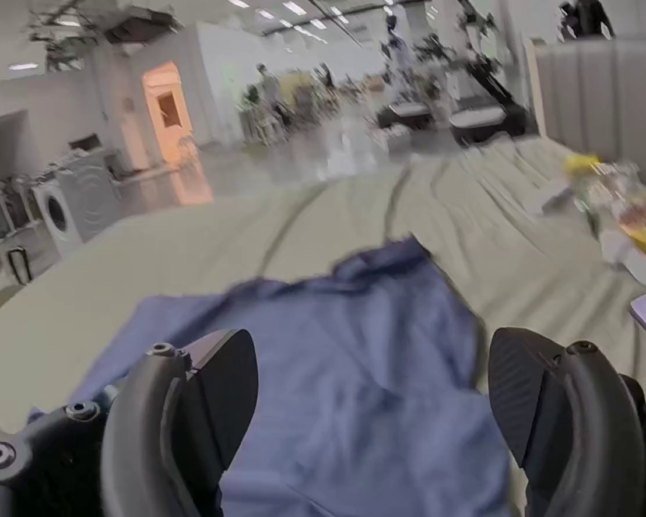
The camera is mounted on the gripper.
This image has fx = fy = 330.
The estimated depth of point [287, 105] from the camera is 6.22 metres.
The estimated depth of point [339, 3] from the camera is 6.38 metres.
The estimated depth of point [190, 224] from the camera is 1.13 metres.
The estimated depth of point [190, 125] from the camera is 6.92 metres.
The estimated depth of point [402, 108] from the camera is 3.77 metres.
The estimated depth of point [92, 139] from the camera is 6.18 metres.
